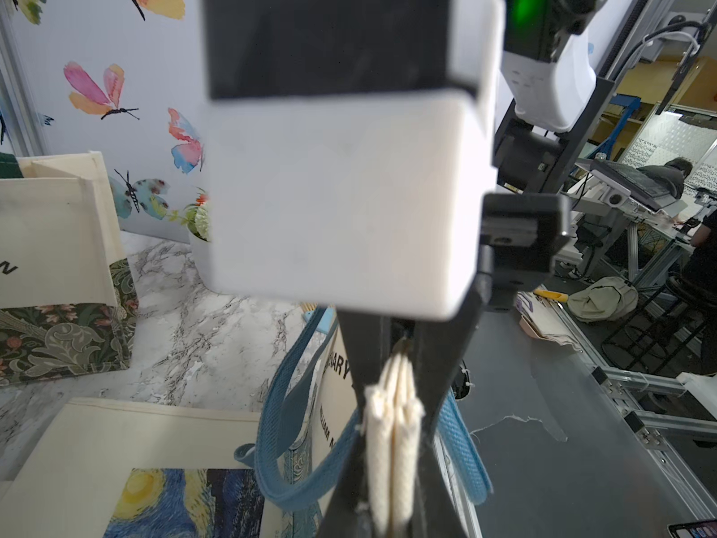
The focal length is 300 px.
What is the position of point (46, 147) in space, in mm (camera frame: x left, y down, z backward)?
(599, -220, -643)

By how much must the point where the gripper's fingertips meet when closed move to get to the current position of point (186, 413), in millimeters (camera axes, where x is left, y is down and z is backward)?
(232, 127, -321)

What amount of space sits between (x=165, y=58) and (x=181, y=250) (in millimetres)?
330

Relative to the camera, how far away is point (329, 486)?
0.452 feet

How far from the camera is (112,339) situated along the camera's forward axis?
1.394 feet

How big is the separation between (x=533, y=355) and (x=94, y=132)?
102.3 cm

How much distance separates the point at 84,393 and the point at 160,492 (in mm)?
168

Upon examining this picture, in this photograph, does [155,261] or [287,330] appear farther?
[155,261]

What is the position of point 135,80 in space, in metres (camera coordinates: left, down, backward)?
(0.400, -0.319, -0.589)

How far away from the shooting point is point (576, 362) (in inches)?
27.52

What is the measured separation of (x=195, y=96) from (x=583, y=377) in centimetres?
99.9

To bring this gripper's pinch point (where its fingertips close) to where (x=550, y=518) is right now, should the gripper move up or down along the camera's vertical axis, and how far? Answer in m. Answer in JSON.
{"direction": "down", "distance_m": 0.285}

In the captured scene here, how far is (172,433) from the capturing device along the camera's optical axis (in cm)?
39.2

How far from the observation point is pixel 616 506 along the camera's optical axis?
0.436 metres

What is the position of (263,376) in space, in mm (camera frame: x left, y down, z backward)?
(146, 158, -483)

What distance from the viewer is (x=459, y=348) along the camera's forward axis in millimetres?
84

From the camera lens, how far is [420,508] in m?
0.065

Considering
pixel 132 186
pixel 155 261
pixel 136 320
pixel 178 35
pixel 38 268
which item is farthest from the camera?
pixel 132 186

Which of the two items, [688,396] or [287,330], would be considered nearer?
[287,330]

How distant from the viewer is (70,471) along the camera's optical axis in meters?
0.345

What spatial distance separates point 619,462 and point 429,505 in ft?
2.277

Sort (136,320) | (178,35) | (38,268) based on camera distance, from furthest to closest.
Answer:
(178,35), (136,320), (38,268)

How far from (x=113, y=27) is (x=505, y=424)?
925 mm

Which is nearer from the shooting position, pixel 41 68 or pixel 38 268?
pixel 38 268

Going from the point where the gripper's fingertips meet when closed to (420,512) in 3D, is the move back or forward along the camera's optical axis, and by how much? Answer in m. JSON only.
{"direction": "back", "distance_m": 0.029}

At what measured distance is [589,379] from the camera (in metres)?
0.663

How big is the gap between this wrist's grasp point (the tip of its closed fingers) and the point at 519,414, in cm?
57.1
